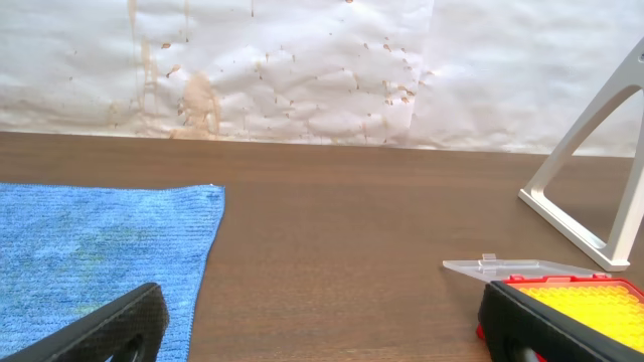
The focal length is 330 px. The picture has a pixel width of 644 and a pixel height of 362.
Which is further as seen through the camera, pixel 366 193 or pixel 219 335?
pixel 366 193

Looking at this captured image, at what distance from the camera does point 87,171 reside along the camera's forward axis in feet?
1.543

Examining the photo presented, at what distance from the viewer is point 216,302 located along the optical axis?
296 millimetres

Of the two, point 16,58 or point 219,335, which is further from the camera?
point 16,58

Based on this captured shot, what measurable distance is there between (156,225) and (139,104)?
0.292 m

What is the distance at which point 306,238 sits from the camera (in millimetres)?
387

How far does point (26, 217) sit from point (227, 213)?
222mm

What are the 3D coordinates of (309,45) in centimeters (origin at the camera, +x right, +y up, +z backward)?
(-0.9, 23.2, -55.5)

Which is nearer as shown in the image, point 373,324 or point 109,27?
point 373,324

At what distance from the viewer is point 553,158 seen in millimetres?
460

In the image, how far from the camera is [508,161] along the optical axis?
64.4 centimetres

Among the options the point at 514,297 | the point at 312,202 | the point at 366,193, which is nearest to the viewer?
the point at 514,297

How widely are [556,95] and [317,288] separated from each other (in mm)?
641

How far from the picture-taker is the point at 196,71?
0.554 m

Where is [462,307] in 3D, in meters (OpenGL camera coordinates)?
(0.144, -0.122, -0.316)

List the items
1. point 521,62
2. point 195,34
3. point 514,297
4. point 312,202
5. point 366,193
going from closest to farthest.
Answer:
point 514,297, point 312,202, point 366,193, point 195,34, point 521,62

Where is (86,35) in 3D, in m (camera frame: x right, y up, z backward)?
(-0.360, 0.230, -0.509)

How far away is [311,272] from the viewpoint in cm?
33.9

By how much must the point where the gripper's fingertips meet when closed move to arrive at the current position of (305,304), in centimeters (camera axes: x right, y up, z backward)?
(-0.9, -7.8, -20.7)

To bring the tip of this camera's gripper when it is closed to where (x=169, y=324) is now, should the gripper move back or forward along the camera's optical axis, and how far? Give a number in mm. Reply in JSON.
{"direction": "forward", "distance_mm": 171}

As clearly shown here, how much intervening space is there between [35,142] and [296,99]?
44.1cm

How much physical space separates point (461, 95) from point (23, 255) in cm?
68.6

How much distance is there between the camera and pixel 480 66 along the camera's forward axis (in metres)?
0.603

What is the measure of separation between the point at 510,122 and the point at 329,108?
1.233 feet

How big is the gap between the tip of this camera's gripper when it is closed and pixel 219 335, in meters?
0.209

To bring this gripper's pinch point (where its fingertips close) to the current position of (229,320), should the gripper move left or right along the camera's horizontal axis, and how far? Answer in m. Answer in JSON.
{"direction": "left", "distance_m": 0.074}

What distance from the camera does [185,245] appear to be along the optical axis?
352 mm
